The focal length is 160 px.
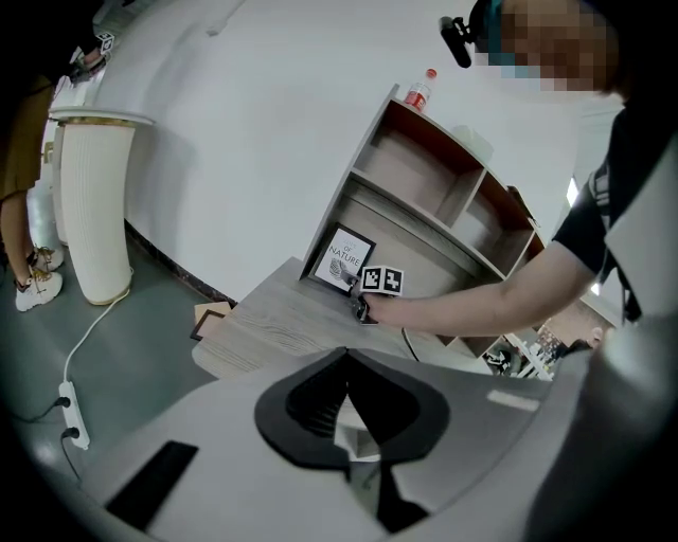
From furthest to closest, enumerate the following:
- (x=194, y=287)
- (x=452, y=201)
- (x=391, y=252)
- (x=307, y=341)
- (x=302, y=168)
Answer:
(x=194, y=287) → (x=391, y=252) → (x=302, y=168) → (x=452, y=201) → (x=307, y=341)

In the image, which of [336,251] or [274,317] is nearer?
[274,317]

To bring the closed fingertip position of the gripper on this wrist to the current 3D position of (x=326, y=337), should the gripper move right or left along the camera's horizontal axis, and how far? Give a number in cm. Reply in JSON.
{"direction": "left", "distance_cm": 3.9}

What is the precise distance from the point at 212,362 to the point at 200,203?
26.73 inches

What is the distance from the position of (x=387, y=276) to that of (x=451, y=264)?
37.2cm

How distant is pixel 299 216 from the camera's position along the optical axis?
0.523 meters

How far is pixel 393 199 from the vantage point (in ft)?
1.374

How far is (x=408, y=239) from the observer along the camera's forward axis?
525mm

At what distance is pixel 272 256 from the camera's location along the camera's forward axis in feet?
1.926

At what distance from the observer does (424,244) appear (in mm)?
525

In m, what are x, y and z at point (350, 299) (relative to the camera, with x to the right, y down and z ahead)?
(0.031, 0.098, 0.524)

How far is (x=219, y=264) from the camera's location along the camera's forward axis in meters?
0.623

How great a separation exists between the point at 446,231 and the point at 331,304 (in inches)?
15.02

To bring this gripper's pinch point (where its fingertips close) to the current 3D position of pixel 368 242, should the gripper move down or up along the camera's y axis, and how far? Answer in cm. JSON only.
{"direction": "up", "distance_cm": 14.2}

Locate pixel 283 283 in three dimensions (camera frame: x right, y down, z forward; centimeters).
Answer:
(-16.0, 3.8, 43.1)

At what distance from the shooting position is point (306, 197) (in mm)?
497

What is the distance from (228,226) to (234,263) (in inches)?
6.26

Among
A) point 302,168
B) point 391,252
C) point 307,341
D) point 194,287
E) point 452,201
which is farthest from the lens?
point 194,287

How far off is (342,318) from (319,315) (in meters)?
0.070

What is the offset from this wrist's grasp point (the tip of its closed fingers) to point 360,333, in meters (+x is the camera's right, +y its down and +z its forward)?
(0.044, 0.114, 0.286)

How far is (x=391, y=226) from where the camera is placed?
20.16 inches

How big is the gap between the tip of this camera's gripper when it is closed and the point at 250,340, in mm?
224

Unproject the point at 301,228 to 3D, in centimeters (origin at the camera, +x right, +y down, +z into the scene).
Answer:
(-13.7, -14.5, 53.8)

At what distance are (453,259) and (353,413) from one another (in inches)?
22.90

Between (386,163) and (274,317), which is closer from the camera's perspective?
(274,317)

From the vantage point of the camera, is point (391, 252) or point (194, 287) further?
point (194, 287)

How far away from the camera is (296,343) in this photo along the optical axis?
286mm
